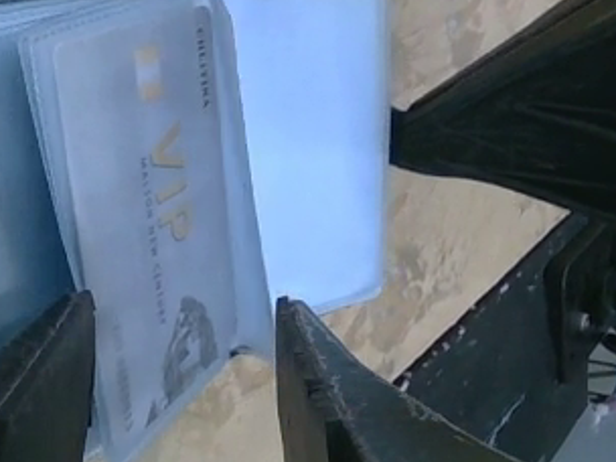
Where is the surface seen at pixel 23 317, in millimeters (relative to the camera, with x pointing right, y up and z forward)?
(-56, -17, 151)

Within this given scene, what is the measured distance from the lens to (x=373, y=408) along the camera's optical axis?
9.4cm

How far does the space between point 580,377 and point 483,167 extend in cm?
29.0

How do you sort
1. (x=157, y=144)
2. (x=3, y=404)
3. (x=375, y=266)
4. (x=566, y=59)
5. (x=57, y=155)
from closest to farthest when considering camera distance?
(x=3, y=404) → (x=57, y=155) → (x=157, y=144) → (x=566, y=59) → (x=375, y=266)

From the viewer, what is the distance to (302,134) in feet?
0.674

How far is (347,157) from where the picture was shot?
21.6 centimetres

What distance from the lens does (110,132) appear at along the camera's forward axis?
0.150 metres

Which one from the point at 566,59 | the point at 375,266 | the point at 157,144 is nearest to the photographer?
the point at 157,144

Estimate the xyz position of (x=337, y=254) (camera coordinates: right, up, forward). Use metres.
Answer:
(0.008, -0.006, 0.224)

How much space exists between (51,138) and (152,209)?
0.032 metres

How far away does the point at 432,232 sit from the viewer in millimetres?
312

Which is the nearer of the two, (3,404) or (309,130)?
(3,404)

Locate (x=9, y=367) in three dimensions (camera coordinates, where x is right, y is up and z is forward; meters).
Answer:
(-0.039, -0.018, 0.102)

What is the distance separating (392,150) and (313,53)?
0.041 metres

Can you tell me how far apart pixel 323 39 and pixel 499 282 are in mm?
207

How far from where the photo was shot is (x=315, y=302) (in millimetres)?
226

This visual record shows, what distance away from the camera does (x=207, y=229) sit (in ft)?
0.601

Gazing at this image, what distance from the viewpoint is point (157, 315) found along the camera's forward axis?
17.1 centimetres

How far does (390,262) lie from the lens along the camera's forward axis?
289mm

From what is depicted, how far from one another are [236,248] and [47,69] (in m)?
0.074

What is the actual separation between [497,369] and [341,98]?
8.19 inches

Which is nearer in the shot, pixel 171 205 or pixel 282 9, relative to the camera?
pixel 171 205
